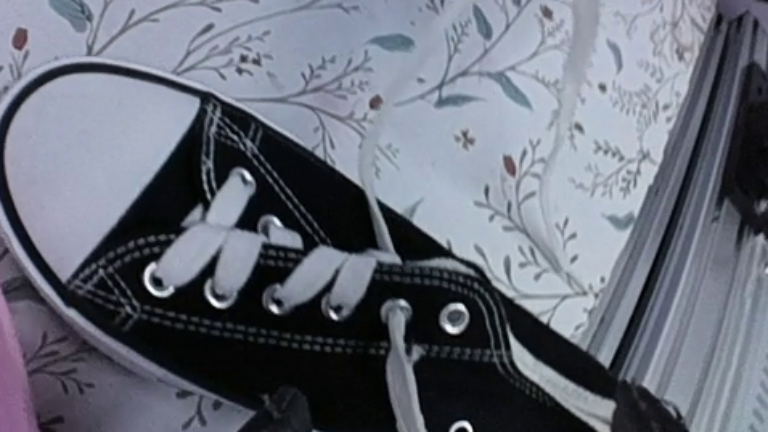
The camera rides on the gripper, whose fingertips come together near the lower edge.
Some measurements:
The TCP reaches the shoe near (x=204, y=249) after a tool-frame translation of 2.6 inches to the left, 0.2 inches up and 1.7 inches forward.
